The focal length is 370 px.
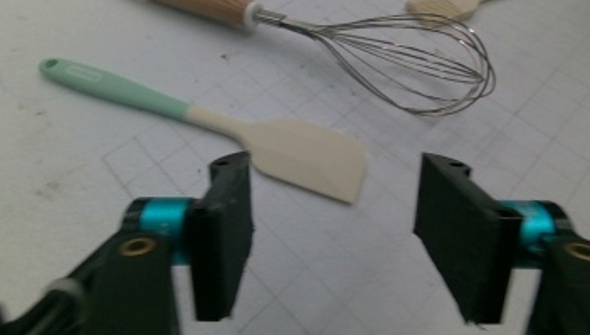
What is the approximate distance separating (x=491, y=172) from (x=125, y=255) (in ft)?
0.63

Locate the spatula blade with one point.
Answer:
(308,157)

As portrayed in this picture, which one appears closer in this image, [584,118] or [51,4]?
[584,118]

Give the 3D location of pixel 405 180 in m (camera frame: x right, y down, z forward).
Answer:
(0.059, 0.007, 0.193)

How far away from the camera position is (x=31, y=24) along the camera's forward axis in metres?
0.26

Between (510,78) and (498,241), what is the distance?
20.5 cm

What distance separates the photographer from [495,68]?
24.0 centimetres

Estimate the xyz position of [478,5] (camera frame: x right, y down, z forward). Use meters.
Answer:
(0.138, -0.121, 0.269)

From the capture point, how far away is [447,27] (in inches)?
10.27

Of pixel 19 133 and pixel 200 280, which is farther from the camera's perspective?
pixel 19 133

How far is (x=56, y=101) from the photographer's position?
0.22 meters

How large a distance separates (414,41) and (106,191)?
21.6cm

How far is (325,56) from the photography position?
9.57 inches

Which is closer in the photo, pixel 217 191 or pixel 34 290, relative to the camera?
pixel 217 191

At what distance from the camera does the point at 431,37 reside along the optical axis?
0.26 metres

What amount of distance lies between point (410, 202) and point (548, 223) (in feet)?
0.37

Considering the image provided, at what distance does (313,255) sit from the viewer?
0.563ft

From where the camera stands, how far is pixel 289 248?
0.568 ft
